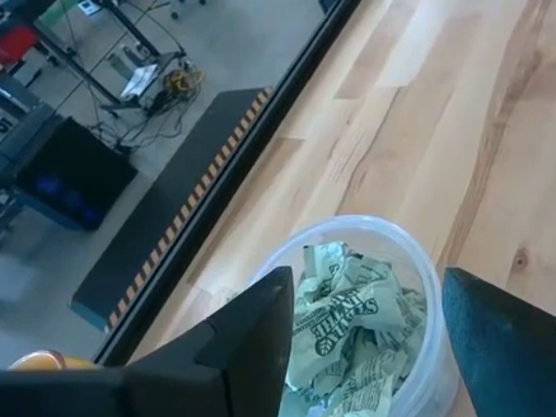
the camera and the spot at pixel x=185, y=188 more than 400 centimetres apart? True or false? False
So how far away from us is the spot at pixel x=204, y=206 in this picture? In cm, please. 42 centimetres
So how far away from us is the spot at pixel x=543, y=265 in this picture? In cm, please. 21 centimetres
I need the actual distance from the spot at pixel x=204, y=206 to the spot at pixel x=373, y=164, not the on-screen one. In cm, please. 17 centimetres
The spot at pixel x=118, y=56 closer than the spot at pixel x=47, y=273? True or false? False
